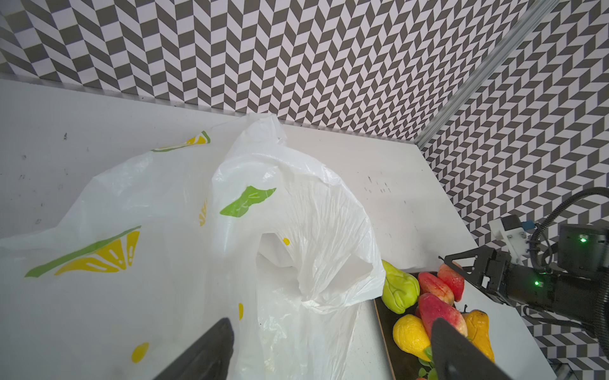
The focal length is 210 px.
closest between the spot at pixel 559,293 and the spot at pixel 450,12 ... The spot at pixel 559,293.
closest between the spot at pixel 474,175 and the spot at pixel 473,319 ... The spot at pixel 473,319.
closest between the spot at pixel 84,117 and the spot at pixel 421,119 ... The spot at pixel 84,117.
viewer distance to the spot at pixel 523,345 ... 48.3 centimeters.
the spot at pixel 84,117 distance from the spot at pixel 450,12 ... 75.7 centimeters.
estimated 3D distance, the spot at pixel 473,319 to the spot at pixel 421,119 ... 63.3 centimeters.
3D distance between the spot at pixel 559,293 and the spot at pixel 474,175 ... 48.0 centimeters.
